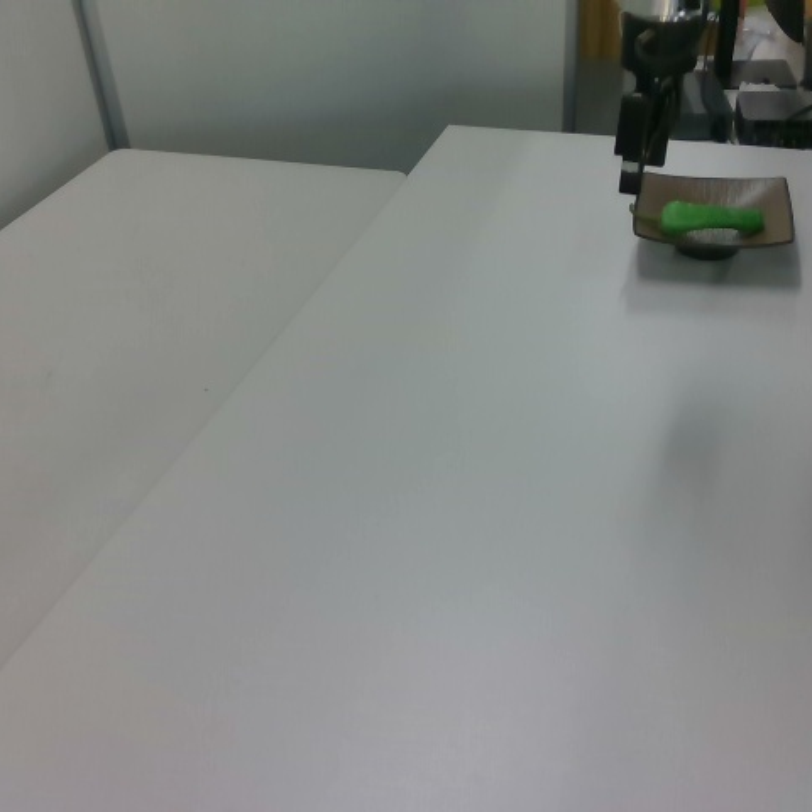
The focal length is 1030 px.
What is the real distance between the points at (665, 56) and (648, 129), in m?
0.070
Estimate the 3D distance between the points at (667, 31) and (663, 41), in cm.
1.0
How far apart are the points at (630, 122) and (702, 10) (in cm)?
11.8
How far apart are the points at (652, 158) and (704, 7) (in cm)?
18.7
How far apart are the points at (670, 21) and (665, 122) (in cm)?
14.1
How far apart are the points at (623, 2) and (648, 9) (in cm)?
3.5
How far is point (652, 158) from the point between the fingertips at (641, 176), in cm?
4.4
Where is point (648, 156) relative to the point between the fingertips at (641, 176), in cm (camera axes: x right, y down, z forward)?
1.5, -2.9, 3.0
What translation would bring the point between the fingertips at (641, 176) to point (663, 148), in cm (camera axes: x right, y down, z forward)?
2.8, -3.5, 1.8
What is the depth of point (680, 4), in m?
0.959
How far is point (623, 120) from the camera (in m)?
1.004
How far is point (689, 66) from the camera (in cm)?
100.4
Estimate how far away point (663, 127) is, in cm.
110.4
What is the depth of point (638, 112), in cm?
99.5
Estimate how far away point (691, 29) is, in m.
0.982
